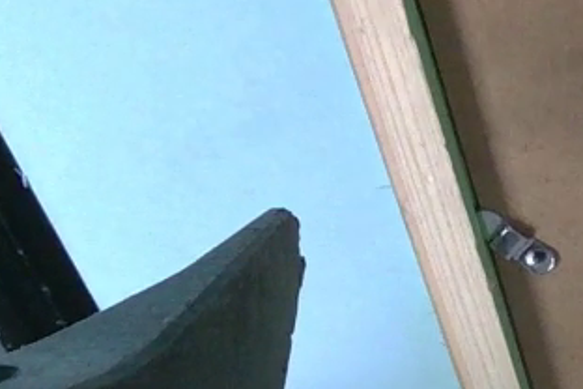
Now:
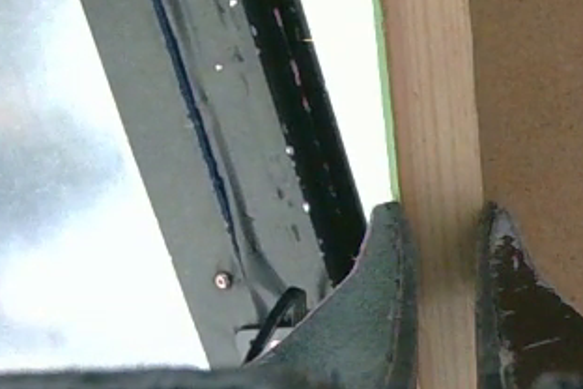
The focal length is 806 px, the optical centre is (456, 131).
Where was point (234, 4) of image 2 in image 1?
out of view
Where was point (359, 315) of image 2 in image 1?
on the gripper
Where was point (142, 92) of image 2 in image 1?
out of view
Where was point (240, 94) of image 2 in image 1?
out of view
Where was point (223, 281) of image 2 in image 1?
out of view
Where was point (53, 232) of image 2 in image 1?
out of view
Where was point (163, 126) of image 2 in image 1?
out of view
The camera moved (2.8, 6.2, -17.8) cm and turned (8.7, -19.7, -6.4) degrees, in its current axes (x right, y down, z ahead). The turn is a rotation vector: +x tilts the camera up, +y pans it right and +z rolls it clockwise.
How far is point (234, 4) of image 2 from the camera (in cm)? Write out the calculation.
Same point in image 1: out of view, so can't triangulate
Depth ≈ 42.7 cm
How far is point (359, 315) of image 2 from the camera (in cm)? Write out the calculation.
Same point in image 1: it moves with the camera, so can't triangulate
Depth ≈ 9.3 cm
